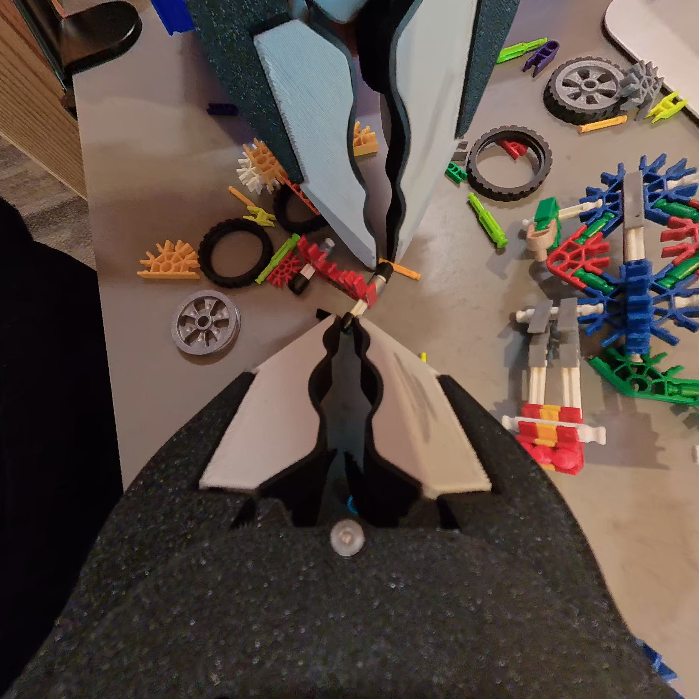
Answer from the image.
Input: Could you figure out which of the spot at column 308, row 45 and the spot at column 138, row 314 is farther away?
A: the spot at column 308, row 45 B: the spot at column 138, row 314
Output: B
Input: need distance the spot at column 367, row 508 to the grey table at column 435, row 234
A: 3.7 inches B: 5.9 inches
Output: B
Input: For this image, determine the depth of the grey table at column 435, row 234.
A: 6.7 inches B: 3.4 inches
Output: A
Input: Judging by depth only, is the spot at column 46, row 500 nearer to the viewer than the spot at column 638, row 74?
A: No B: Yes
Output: B
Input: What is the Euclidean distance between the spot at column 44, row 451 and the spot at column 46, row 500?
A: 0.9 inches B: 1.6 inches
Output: A
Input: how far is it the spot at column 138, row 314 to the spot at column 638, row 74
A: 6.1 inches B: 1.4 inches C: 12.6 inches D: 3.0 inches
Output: C
